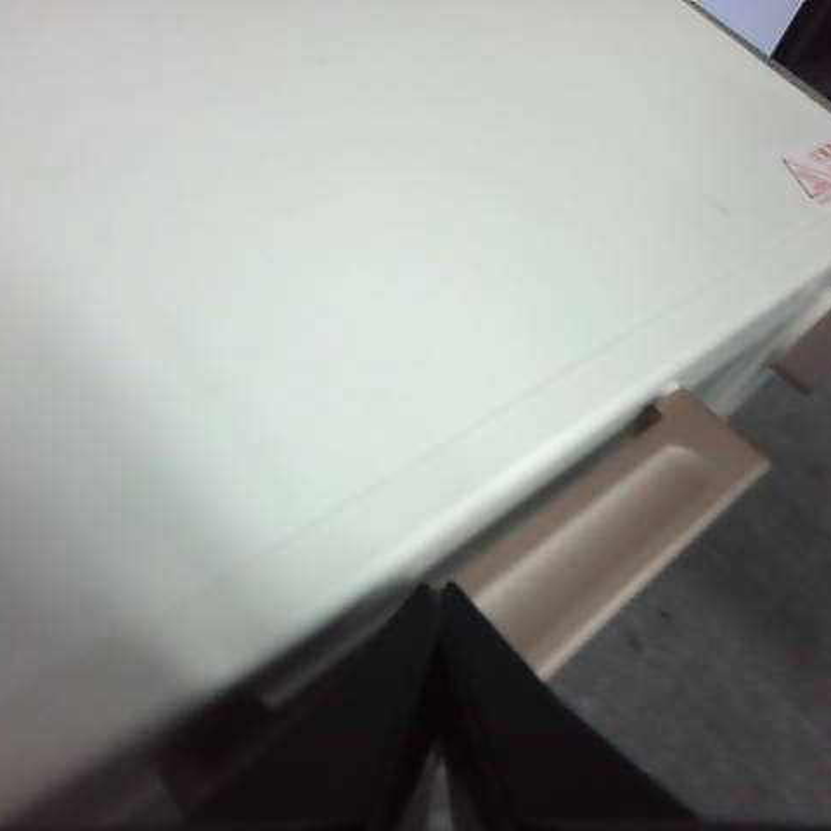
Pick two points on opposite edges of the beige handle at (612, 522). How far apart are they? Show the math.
True size ≈ 2.3 cm
Edge pixels: (575, 480), (657, 573)
Apparent size = √((657 − 575)² + (573 − 480)²) = 124 px
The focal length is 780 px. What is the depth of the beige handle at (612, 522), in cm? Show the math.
Distance from the camera = focal length × true size / apparent size = 780 × 2.3 / 124 = 14.5 cm
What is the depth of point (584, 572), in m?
0.144
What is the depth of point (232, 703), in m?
0.111
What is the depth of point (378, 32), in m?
0.212
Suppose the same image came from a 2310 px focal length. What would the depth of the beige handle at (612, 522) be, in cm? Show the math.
Distance from the camera = focal length × true size / apparent size = 2310 × 2.3 / 124 = 42.8 cm
